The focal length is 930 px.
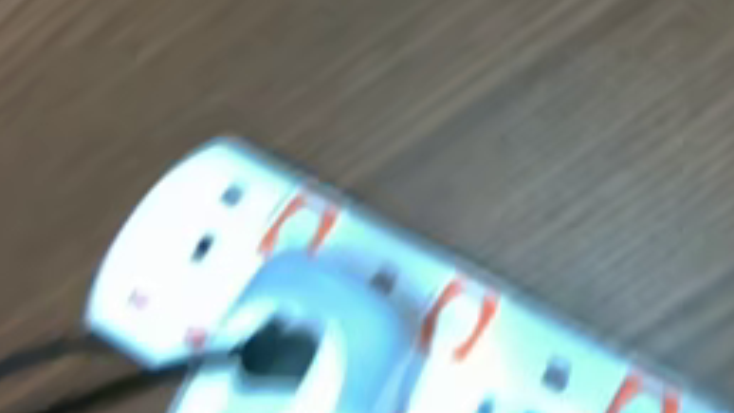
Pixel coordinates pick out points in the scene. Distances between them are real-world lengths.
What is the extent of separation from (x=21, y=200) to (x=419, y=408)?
0.171 meters

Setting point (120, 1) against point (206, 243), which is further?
point (120, 1)

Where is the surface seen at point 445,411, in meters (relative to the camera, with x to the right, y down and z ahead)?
(0.021, 0.054, 0.242)

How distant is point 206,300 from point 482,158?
0.091 meters

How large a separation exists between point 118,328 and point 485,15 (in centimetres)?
14.5

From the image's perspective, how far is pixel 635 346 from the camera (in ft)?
0.829

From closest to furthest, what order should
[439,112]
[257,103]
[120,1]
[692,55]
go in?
[692,55], [439,112], [257,103], [120,1]

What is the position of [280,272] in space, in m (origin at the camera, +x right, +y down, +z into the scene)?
(-0.020, 0.016, 0.233)

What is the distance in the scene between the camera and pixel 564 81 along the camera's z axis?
275 mm

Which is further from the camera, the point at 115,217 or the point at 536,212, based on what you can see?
the point at 115,217

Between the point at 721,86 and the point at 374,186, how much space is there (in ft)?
0.358

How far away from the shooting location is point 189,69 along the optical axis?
323 millimetres

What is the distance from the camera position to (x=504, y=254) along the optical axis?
0.891ft

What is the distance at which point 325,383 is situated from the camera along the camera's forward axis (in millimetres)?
222

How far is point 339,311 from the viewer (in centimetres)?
22.4

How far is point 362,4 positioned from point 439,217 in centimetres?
7.7

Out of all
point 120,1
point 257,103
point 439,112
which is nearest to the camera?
point 439,112

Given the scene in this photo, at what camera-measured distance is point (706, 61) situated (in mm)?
260

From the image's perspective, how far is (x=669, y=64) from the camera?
0.264 meters

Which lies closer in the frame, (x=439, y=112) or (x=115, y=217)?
(x=439, y=112)

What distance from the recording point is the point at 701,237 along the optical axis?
0.826 ft

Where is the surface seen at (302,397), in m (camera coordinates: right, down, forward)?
(-0.014, 0.045, 0.223)

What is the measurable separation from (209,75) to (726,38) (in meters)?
0.169
